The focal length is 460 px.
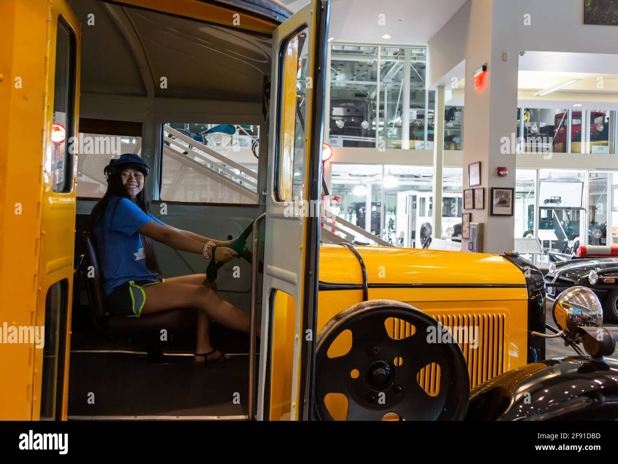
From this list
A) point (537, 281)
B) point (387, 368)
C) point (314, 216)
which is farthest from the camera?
point (537, 281)

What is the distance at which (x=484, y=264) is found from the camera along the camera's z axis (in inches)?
102

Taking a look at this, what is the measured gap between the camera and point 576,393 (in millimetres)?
1866

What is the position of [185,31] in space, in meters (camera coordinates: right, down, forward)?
(-0.89, -1.44, 3.34)

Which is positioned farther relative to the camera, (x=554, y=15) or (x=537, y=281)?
(x=554, y=15)

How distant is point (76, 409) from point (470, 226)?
6.90 m

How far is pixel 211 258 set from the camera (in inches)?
124

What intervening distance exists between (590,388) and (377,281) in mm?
997

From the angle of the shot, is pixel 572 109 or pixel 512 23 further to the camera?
pixel 572 109

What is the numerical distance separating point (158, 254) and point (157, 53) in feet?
6.31

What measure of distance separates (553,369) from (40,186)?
222 cm

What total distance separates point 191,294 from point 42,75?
189 centimetres

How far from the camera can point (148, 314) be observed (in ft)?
10.8

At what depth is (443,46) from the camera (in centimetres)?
981

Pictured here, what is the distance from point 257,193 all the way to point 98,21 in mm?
1916

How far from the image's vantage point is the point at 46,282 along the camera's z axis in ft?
6.03

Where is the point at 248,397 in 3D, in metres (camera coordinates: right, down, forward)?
(-0.36, 0.98, 2.75)

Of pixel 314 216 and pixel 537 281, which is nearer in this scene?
pixel 314 216

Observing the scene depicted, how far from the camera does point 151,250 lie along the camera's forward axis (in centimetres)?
377

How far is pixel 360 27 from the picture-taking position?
32.9 feet

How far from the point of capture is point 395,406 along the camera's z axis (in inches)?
80.7

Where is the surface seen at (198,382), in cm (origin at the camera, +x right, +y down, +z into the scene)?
(-74, 101, 311)

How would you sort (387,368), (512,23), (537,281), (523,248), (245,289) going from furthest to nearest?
(523,248)
(512,23)
(245,289)
(537,281)
(387,368)
